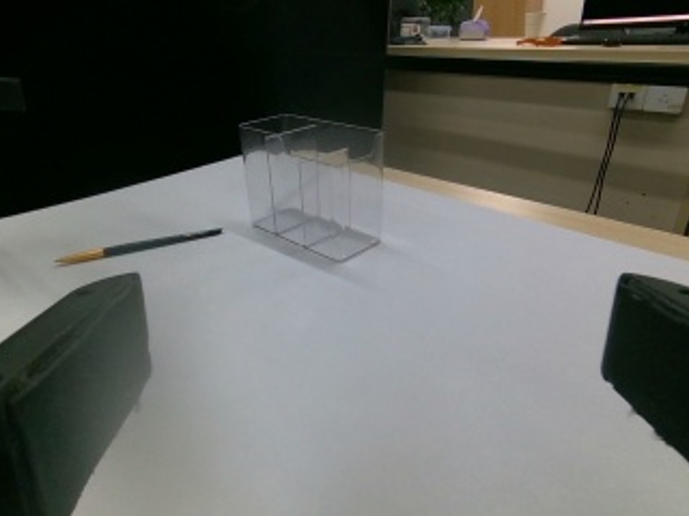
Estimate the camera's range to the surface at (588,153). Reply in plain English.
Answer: From where the picture was taken, the surface at (588,153) is about 139.8 cm away.
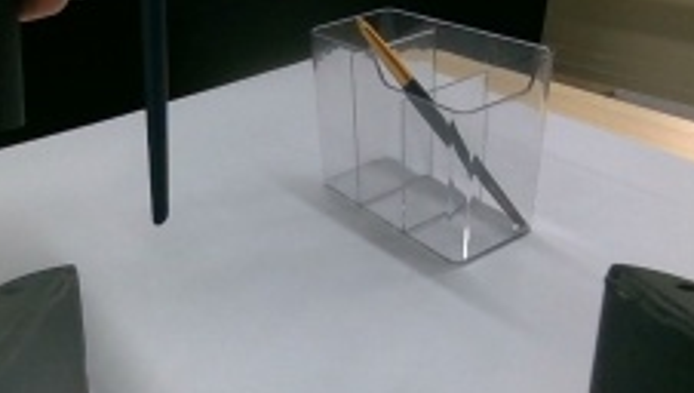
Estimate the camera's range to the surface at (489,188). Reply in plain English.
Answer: From where the picture was taken, the surface at (489,188) is about 34.2 cm away.
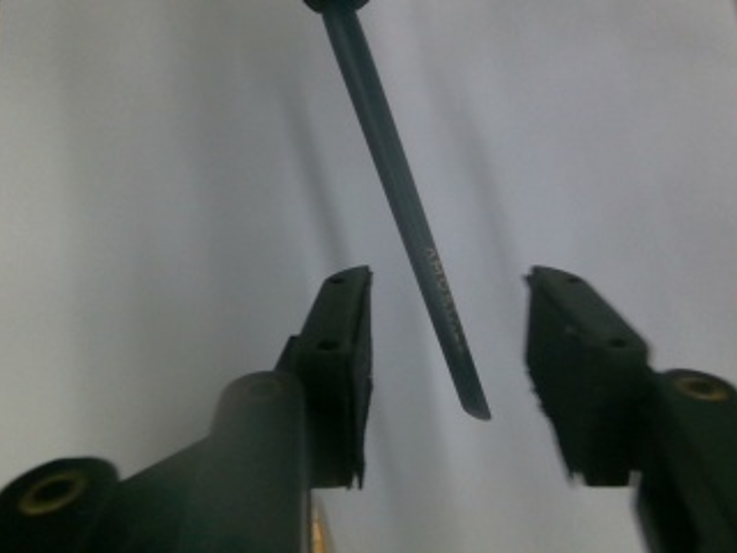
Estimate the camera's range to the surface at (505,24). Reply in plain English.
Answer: From where the picture was taken, the surface at (505,24) is about 19.4 cm away.
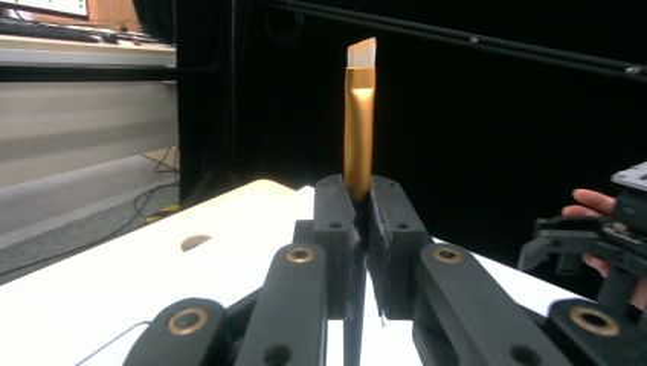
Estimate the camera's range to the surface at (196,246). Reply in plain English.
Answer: From where the picture was taken, the surface at (196,246) is about 44.8 cm away.
